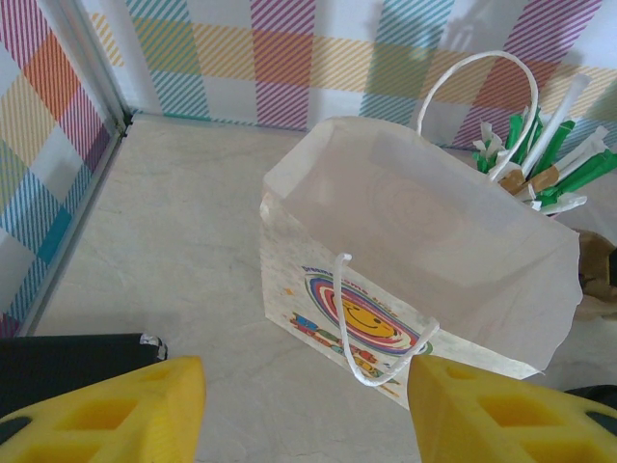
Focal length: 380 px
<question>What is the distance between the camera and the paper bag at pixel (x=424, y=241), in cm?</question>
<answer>Around 38.9 cm</answer>
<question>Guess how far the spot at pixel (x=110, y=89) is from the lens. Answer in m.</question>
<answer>Around 0.631 m</answer>
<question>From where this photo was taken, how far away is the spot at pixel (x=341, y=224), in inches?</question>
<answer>Around 17.6 in</answer>
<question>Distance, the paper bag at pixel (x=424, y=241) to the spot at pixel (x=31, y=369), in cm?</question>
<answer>Around 42.6 cm</answer>
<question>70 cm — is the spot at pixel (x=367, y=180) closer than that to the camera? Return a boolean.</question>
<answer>True</answer>
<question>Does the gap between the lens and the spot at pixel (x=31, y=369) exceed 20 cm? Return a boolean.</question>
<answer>True</answer>
